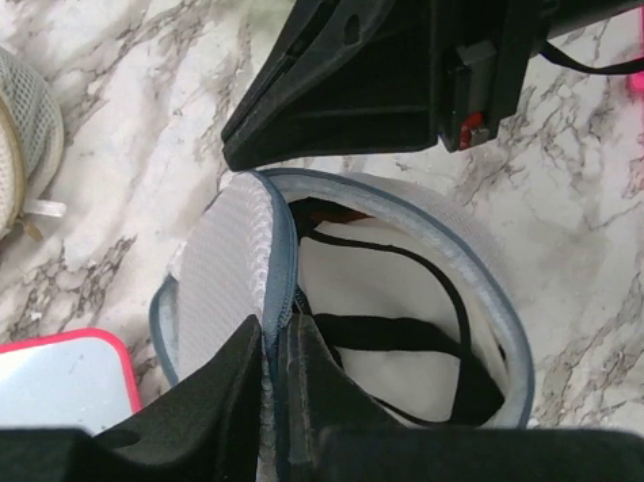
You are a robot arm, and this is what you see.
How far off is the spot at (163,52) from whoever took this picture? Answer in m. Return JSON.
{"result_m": 0.470}
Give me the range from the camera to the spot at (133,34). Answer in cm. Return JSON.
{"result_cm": 47.9}
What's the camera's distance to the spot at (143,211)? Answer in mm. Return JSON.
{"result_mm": 432}
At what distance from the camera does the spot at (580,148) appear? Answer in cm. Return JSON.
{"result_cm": 40.6}
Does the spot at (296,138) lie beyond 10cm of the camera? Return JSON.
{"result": true}
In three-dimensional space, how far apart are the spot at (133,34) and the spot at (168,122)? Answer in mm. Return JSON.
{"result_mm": 91}
